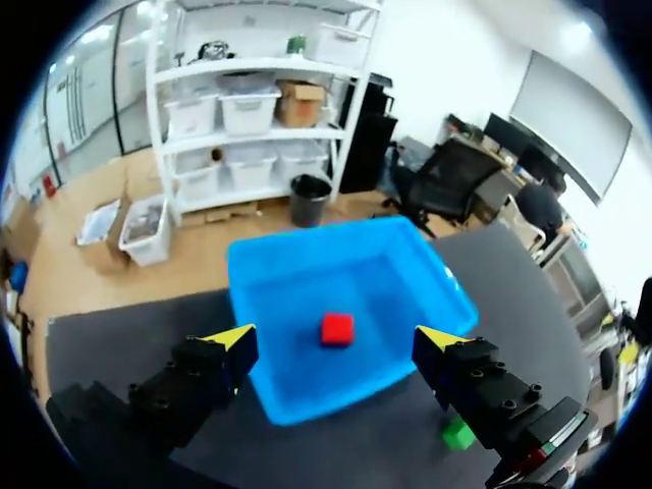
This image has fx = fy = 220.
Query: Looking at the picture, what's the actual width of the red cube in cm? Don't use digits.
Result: three centimetres
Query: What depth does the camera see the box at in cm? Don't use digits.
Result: seventeen centimetres
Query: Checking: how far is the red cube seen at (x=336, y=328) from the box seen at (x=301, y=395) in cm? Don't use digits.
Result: eight centimetres
